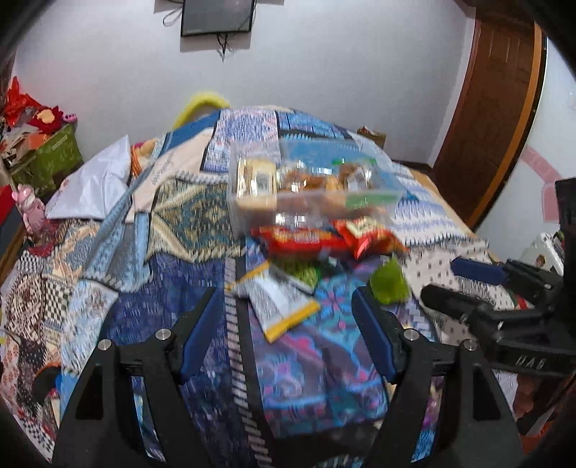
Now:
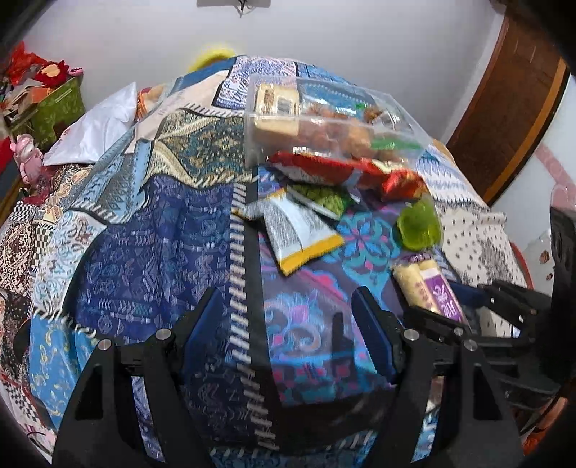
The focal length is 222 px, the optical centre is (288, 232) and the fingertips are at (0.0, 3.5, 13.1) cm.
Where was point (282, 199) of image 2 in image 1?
[265, 278]
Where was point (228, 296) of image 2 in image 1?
[228, 357]
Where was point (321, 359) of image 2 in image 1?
[302, 403]
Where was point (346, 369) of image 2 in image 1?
[322, 410]
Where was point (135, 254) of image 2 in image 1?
[148, 324]
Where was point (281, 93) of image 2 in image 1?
[259, 166]
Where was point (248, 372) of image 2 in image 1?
[247, 413]
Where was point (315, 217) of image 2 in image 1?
[293, 291]
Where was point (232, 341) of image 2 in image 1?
[233, 391]
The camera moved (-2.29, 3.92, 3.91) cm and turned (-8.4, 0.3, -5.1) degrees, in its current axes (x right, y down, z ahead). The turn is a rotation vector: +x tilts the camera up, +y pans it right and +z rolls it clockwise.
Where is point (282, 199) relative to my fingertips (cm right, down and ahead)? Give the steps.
Match in image 1: (265, 278)
Lens distortion: small
Without the rotation = (265, 278) rotated by (8.4, -0.3, 5.1) degrees = (262, 243)
Parallax in y = 243 − 199 = 44 px
Pixels from centre = 243 − 232 = 11 px
Depth = (focal length × move down − pixels from centre × move ahead) ÷ parallax = (222 × 3.92 − 11 × 3.91) ÷ 44 = (870.24 − 43.01) ÷ 44 = 827.23 ÷ 44 = 18.8 cm
Right of the camera = (x − centre x) × depth ÷ focal length = (282 − 288) × 18.8 ÷ 222 = -0.5 cm
Down from the camera = (y − centre y) × depth ÷ focal length = (199 − 232) × 18.8 ÷ 222 = -2.8 cm
From the fingertips = (right, down, depth) − fingertips = (-0.5, -2.8, 18.8) − (0.0, 3.5, 13.1) = (-0.5, -6.3, 5.7) cm
Would the fingertips close on that exact spot? no
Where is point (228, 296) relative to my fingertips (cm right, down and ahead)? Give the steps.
Match in image 1: (228, 357)
Lens distortion: too large to triangulate
Depth by eye ≈ 15.8 cm
Right of the camera ≈ -4.5 cm
Down from the camera ≈ 4.8 cm
From the fingertips = (right, down, depth) − fingertips = (-4.5, 4.8, 15.8) − (0.0, 3.5, 13.1) = (-4.5, 1.3, 2.7) cm
Would the fingertips close on that exact spot? no
